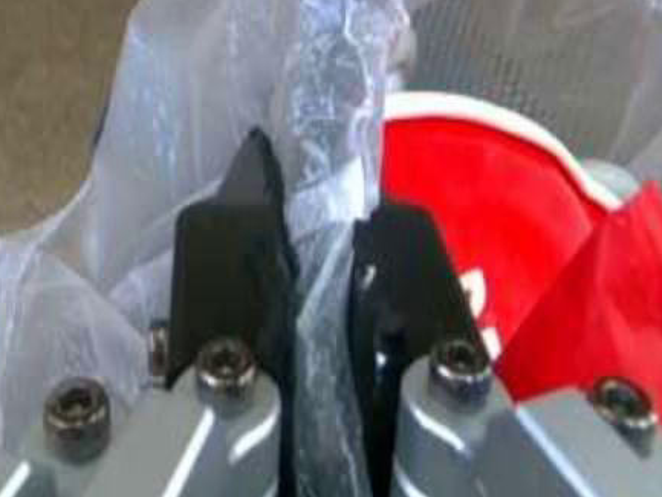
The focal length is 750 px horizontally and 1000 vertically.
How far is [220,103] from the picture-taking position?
147mm

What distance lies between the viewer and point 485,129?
7.00 inches

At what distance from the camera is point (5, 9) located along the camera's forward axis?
2.182 feet

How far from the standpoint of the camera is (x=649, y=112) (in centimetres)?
22.9

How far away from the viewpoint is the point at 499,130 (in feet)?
0.585

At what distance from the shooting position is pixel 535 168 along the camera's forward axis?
182 millimetres

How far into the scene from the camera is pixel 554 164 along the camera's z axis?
184 mm

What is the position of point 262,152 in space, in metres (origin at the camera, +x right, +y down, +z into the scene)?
(-0.012, -0.013, 0.130)

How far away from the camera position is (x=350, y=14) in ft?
0.405

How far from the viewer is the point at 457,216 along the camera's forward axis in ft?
0.595
